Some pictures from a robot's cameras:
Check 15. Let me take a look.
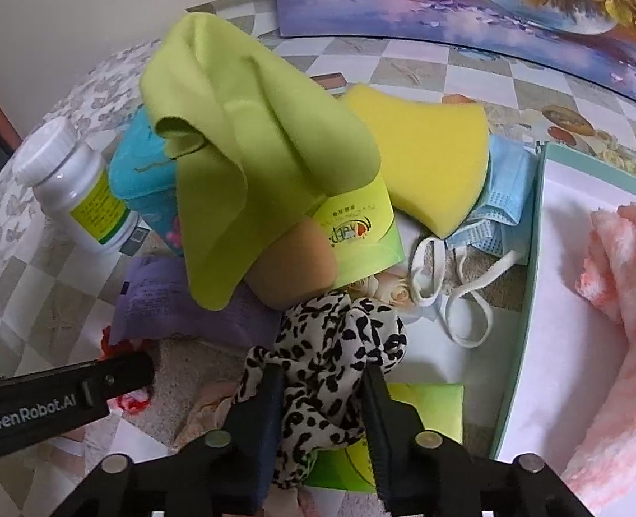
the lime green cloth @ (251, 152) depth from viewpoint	0.128 metres.
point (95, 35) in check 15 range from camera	0.523 metres.
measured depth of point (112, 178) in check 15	0.138 metres.
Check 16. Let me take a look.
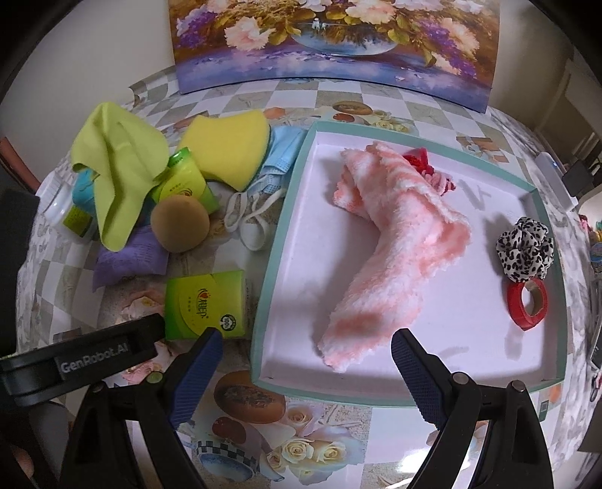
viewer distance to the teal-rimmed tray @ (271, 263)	0.145 metres.
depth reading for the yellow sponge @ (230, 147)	0.171 metres.
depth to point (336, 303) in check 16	0.160 metres.
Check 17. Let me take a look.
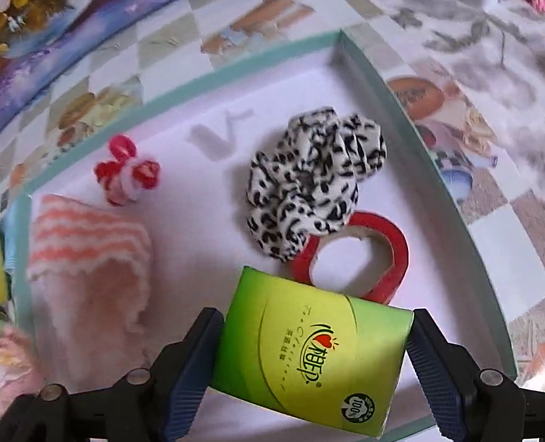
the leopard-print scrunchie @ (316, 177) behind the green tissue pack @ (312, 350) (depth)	0.045 metres.
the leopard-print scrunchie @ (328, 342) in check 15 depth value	0.120 metres.
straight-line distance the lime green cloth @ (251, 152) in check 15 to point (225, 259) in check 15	0.043 metres.
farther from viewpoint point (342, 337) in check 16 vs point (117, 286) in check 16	Point (117, 286) in check 16.
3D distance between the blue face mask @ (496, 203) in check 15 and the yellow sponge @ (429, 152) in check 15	0.044 metres.
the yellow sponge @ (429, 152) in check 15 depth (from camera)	0.163 metres.
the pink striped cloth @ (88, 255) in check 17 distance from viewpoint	0.152 metres.
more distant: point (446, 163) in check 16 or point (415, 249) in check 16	Point (446, 163) in check 16.
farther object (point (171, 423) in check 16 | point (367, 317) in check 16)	Point (367, 317) in check 16.
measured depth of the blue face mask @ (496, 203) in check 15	0.162 metres.
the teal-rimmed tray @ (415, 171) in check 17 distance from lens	0.163 metres.
